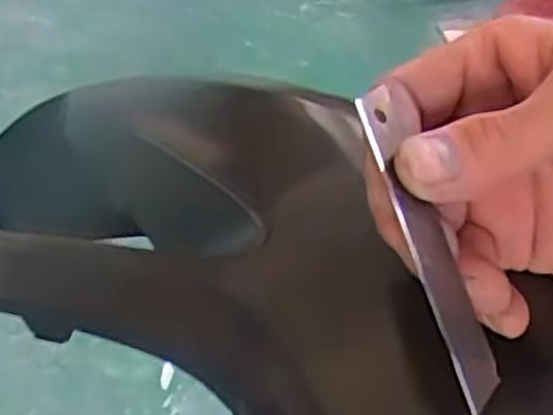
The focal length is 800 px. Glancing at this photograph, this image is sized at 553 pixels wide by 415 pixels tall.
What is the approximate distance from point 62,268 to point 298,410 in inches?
5.66

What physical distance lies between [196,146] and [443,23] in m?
1.69

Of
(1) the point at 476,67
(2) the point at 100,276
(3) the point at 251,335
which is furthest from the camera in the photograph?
(2) the point at 100,276

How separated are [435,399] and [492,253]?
0.05m

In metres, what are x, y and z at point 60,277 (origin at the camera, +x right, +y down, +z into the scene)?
(-0.099, 0.032, 0.360)

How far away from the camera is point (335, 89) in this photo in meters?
2.14

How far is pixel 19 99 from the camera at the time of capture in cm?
170.0

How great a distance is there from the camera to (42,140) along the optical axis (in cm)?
69.1

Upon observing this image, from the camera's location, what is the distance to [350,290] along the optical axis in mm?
301

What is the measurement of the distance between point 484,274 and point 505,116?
4.6 centimetres

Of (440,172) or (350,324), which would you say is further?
(350,324)

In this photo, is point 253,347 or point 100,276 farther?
point 100,276

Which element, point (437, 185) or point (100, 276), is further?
point (100, 276)

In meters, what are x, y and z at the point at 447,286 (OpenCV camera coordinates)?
(0.047, 0.022, 0.227)

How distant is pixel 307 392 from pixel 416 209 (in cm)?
7.9

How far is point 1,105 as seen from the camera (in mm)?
1692

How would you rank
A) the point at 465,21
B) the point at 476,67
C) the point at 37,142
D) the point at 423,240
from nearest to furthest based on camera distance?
the point at 423,240 → the point at 476,67 → the point at 37,142 → the point at 465,21

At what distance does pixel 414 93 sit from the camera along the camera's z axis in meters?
0.26

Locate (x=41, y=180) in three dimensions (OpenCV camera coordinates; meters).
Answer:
(-0.223, -0.026, 0.750)

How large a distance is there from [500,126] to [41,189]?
0.61 metres

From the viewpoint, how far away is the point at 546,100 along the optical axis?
238 millimetres

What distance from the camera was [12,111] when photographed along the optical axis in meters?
1.70

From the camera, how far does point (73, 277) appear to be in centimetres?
35.7
